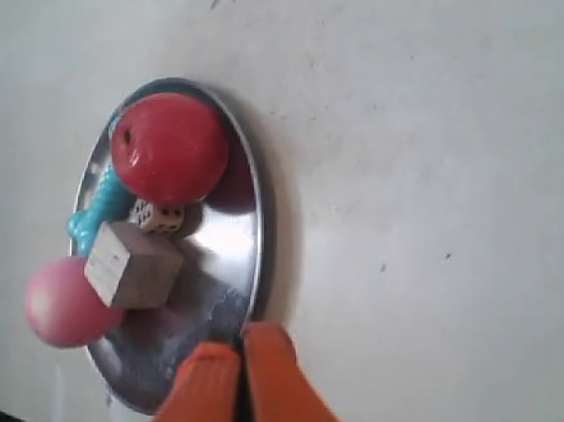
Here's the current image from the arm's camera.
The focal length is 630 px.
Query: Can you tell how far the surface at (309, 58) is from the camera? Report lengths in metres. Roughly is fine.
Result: about 0.40 m
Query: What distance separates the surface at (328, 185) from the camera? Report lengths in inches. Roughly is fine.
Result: about 15 in
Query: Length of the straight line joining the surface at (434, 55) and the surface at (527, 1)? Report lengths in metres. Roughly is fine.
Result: about 0.05 m
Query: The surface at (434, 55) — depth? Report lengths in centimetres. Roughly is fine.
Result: about 34 cm
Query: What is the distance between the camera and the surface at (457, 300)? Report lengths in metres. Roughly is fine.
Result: about 0.32 m
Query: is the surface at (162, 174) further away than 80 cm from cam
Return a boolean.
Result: false
